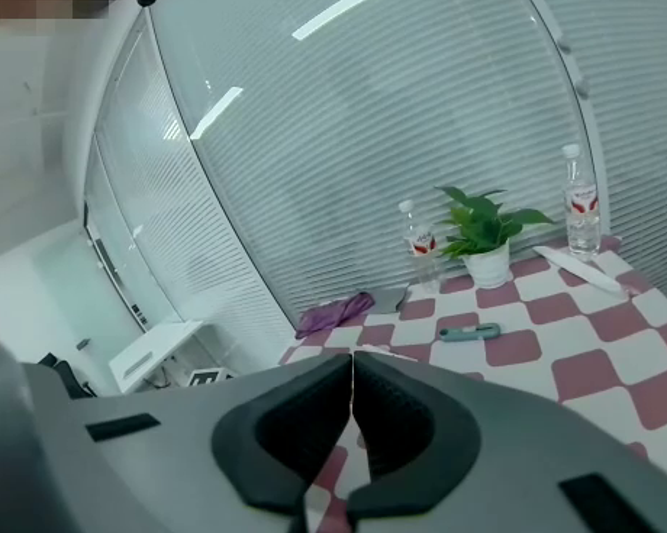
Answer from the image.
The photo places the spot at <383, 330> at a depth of 48 centimetres.
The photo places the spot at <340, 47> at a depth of 39 centimetres.
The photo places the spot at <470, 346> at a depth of 32 centimetres.
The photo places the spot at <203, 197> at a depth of 79 centimetres.
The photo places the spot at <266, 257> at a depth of 83 centimetres.
